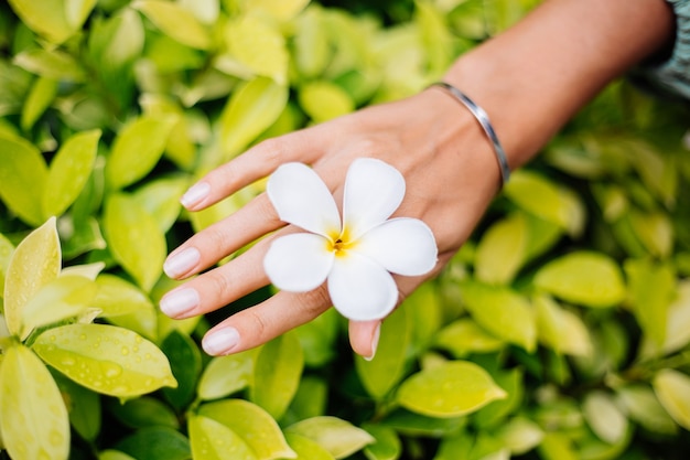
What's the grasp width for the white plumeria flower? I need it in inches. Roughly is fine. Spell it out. three inches
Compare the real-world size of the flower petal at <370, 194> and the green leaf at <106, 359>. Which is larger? the green leaf
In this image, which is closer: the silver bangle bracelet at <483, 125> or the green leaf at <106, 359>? the green leaf
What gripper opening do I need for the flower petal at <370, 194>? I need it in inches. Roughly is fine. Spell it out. one inch
